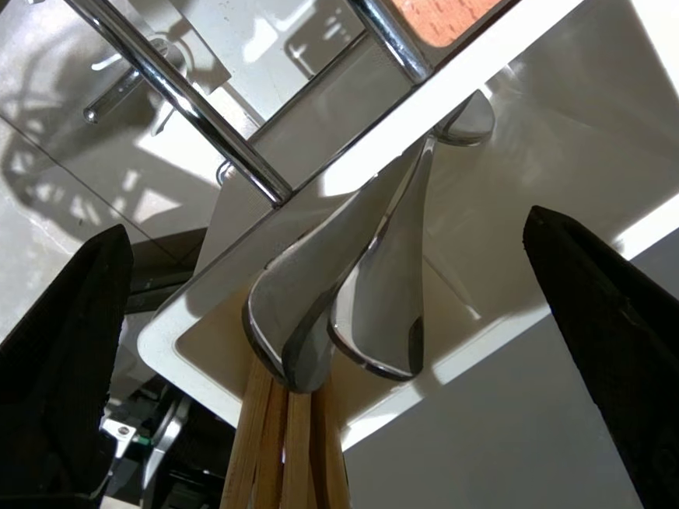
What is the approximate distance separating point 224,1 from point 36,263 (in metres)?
0.485

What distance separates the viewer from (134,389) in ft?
1.860

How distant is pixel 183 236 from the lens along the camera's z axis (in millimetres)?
773

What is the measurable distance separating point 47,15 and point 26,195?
256 mm

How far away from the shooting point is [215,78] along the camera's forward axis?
69.2 centimetres

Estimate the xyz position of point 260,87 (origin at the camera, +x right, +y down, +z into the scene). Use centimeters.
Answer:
(-11.2, -23.6, 70.5)

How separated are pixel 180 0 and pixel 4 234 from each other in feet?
1.432

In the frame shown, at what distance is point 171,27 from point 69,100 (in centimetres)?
18.2

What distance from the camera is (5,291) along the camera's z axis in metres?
0.758

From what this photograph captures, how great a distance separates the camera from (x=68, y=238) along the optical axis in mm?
749

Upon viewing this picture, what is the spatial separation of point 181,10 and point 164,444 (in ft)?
1.893

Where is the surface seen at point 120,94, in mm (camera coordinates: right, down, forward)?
(-311, -227, 688)

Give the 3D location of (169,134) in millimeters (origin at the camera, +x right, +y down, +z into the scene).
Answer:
(-251, -177, 722)

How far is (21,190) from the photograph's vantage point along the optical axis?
2.333 feet

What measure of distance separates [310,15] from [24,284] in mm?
595

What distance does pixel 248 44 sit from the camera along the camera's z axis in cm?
67.7

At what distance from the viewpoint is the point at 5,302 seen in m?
0.763

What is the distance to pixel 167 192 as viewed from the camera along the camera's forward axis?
750mm
